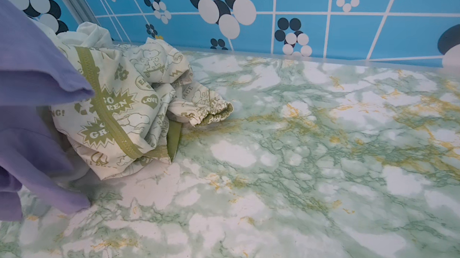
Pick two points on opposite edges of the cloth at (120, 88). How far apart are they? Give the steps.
Physical span ~ 29.0 cm
Edges: (73, 32), (174, 152)
Span in the image = sqrt((174 - 73)**2 + (152 - 32)**2) = 157 px
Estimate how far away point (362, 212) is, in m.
0.314
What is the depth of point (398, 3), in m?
0.412
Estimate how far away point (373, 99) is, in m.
0.414
